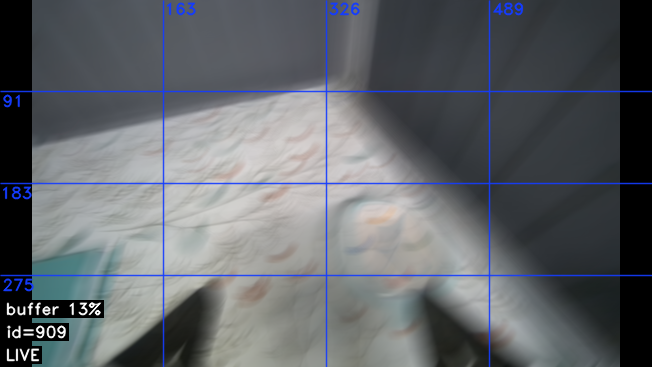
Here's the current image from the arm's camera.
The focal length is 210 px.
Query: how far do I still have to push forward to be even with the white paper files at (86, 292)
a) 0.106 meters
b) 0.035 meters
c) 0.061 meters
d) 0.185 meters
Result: c
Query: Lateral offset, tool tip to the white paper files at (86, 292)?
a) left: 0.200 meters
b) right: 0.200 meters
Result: a
